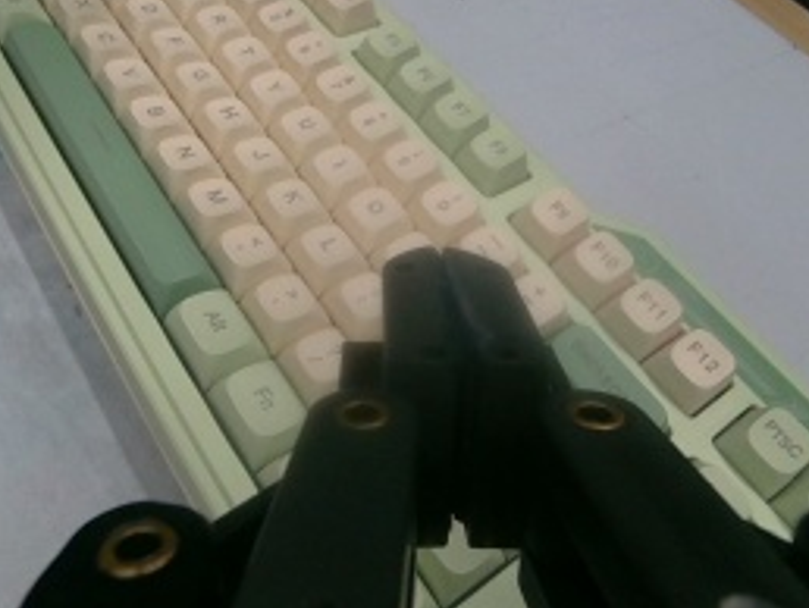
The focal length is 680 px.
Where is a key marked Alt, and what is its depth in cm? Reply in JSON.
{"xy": [208, 327], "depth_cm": 16.5}
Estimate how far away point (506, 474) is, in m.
0.080
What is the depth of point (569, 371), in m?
0.171
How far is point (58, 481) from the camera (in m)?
0.164
